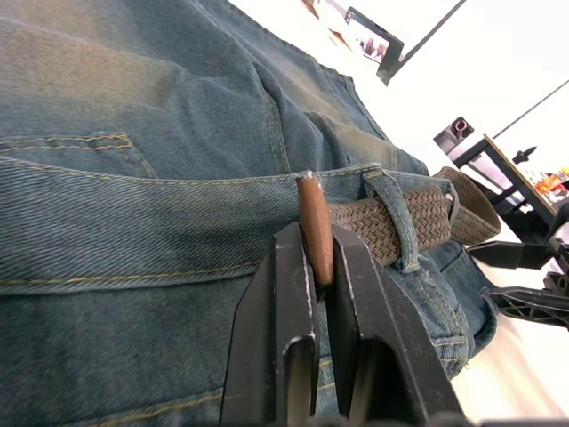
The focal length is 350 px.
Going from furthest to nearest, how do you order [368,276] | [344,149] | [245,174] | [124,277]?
[344,149], [245,174], [124,277], [368,276]

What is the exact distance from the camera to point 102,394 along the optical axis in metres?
0.087

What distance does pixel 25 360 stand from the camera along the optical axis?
0.082m

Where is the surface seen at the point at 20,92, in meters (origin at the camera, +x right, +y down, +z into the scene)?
(-0.095, -0.043, 0.126)

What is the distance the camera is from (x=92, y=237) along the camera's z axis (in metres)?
0.106

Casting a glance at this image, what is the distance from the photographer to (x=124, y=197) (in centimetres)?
11.9

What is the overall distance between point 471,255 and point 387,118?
10.34 inches

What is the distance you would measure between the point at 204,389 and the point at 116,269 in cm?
4.4

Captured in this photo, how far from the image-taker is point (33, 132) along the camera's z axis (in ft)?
0.384

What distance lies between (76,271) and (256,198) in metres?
0.074

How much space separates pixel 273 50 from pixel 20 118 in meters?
0.299

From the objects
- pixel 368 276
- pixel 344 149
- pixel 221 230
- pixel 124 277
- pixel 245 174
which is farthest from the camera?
pixel 344 149

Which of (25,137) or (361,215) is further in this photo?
(361,215)

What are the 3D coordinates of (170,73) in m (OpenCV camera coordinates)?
(-0.062, -0.076, 0.193)

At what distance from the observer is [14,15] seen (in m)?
0.153

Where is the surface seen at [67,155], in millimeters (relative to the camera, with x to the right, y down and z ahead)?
(-73, -19, 118)

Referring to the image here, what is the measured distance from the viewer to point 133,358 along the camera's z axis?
9.4 centimetres

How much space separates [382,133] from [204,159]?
33.0 cm

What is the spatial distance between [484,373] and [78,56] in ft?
1.000

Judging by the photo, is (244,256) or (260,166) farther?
(260,166)

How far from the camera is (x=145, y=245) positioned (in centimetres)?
11.3

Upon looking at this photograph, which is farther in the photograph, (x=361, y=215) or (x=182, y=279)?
(x=361, y=215)

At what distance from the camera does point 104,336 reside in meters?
0.093
